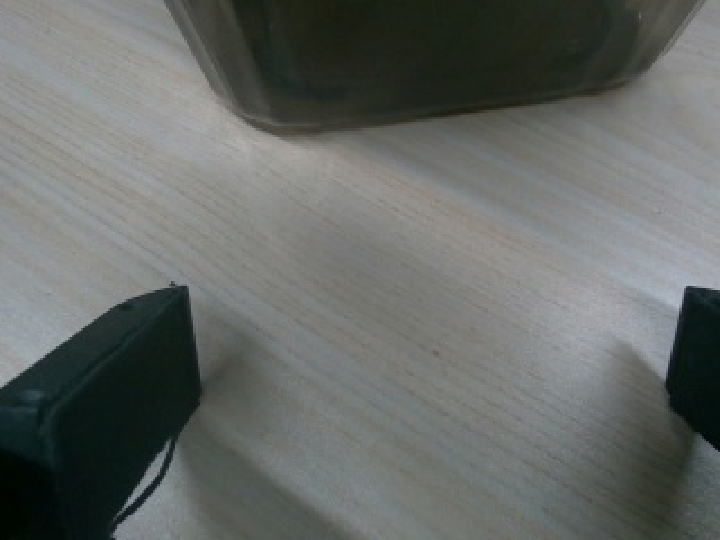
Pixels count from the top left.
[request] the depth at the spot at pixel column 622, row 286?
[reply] ~10.5 centimeters
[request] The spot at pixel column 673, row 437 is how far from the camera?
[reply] ~9.0 centimeters
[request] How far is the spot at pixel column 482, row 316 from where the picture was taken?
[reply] ~10.3 centimeters
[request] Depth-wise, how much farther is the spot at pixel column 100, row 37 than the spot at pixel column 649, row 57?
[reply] ~2.9 centimeters
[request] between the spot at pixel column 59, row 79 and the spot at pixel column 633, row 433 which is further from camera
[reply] the spot at pixel column 59, row 79
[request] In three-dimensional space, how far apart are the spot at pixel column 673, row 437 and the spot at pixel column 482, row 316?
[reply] ~4.3 centimeters
